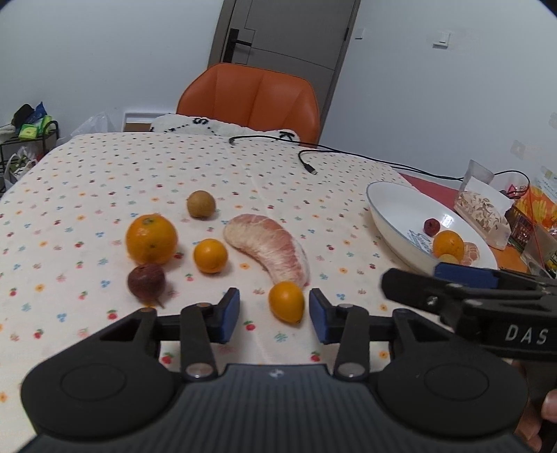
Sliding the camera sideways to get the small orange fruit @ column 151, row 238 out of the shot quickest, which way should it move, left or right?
right
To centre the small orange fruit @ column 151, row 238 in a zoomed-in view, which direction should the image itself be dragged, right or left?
right
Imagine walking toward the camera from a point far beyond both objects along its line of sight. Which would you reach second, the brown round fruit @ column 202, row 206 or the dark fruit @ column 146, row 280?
the dark fruit
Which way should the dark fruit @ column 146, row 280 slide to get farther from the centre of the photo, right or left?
left
